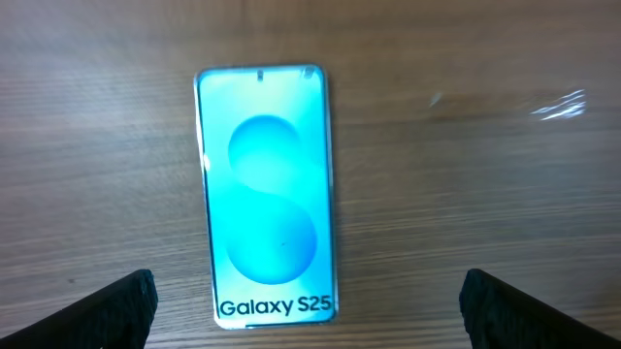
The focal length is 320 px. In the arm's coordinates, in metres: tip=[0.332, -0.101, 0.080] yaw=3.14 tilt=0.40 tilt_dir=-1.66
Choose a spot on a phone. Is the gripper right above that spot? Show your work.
Phone: pixel (262, 103)
Where the gripper would land: (304, 227)
Error right in the image ≈ -0.023 m
Error up in the image ≈ 0.069 m
Image right, in the arm's axes = (cos(yaw), sin(yaw)) = (cos(3.14), sin(3.14)) = (-1.000, 0.002)
Image up, in the arm's axes = (-sin(yaw), cos(yaw)) = (-0.002, -1.000)
Move = error right · image right + error up · image up = -0.023 · (-1.000, 0.002) + 0.069 · (-0.002, -1.000) = (0.023, -0.069) m
New position = tip + move = (0.332, -0.101) + (0.023, -0.069) = (0.355, -0.170) m
Distance to move = √(0.023² + (-0.069)²) = 0.073 m
Lined up (within 0.02 m)? 0.073 ≥ 0.02, so no
